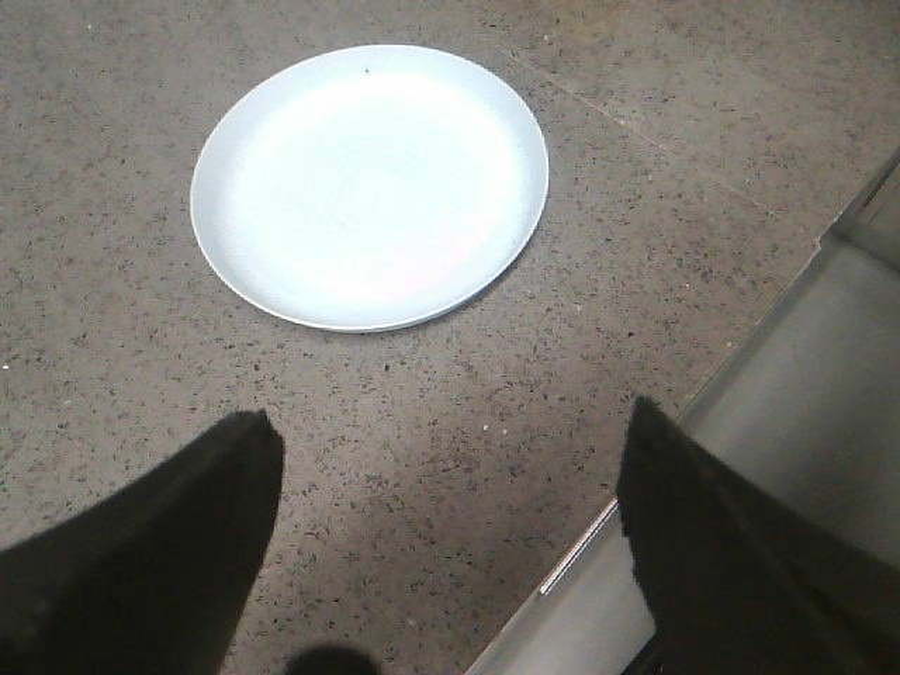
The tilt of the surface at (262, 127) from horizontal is 32 degrees.
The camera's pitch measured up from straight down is 27 degrees.
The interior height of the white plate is 0.017 m.
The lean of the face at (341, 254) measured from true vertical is 89 degrees.
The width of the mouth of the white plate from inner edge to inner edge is 0.168 m.
